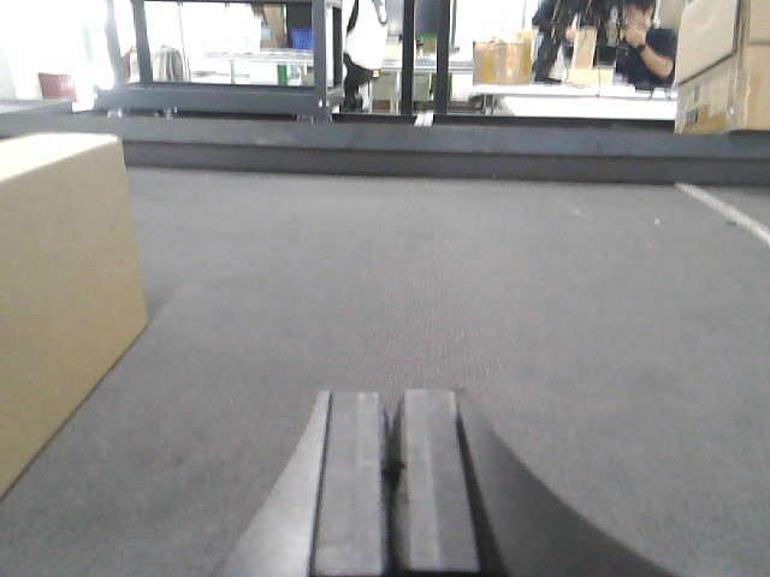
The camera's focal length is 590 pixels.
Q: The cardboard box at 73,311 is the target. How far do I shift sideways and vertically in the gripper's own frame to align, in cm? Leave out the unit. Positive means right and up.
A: [-19.6, -9.3]
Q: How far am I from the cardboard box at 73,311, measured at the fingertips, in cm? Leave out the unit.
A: 33.1
